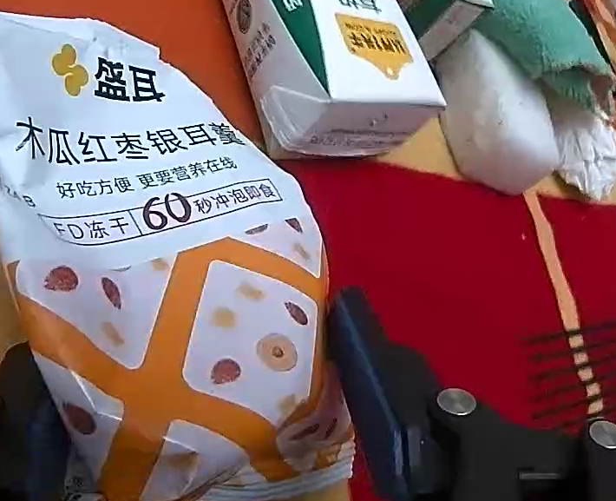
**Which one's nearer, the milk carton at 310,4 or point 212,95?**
The milk carton at 310,4

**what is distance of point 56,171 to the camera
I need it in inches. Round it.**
4 inches

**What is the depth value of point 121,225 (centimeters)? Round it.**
10 centimeters

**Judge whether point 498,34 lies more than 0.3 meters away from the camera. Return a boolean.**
False

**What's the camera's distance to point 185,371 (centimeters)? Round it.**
9 centimeters

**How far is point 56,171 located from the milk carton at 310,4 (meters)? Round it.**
0.09 meters

